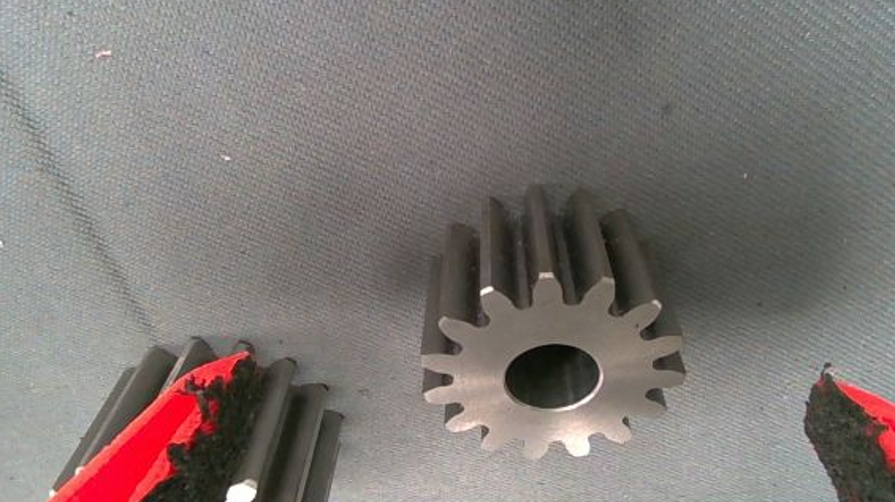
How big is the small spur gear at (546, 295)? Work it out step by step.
True size ≈ 4.4 cm
Endpoints: (539, 187), (557, 441)
Apparent size = √((557 - 539)² + (441 - 187)²) = 255 px
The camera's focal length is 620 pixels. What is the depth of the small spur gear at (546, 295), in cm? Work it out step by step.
Depth = focal length × true size / apparent size = 620 × 4.4 / 255 = 10.7 cm
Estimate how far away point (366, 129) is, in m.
0.102
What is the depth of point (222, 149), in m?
0.103
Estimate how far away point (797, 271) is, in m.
0.122
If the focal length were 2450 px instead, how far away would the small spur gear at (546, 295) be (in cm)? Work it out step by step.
Depth = focal length × true size / apparent size = 2450 × 4.4 / 255 = 42.3 cm
